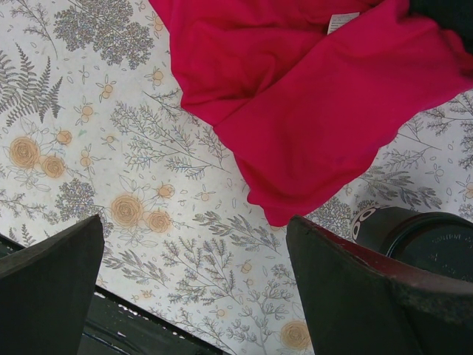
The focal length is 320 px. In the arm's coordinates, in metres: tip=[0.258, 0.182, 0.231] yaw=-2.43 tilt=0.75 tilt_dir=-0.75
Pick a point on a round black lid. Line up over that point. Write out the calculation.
Round black lid: at (446, 247)
Going straight down, the gripper lands at: (217, 171)
Offset right in the picture: about 0.184 m
Offset up in the picture: about -0.048 m
Picture right, in the arm's axes = (cos(yaw), sin(yaw)) = (cos(-2.43), sin(-2.43)) = (-0.757, -0.653)
Picture up, in the arm's axes = (-sin(yaw), cos(yaw)) = (0.653, -0.757)
Move = offset right * picture right + offset up * picture up = 0.184 * (-0.757, -0.653) + (-0.048) * (0.653, -0.757) = (-0.171, -0.084) m
Goal = tip + move = (0.258, 0.182) + (-0.171, -0.084) = (0.087, 0.098) m
Distance to move = sqrt((-0.171)^2 + (-0.084)^2) = 0.191 m
Lined up before the move (within 0.02 m)? 0.191 >= 0.02, so no
